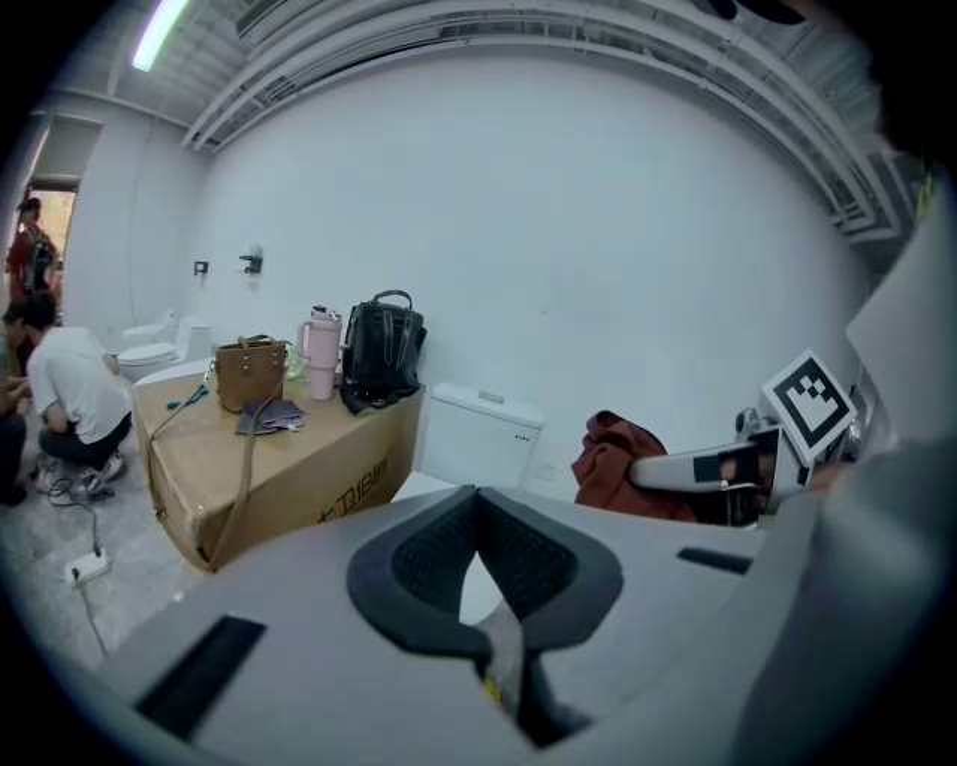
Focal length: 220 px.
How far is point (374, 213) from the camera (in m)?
0.834
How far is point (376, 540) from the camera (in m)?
0.060
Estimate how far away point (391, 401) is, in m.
0.671
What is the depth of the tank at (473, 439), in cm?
69.9
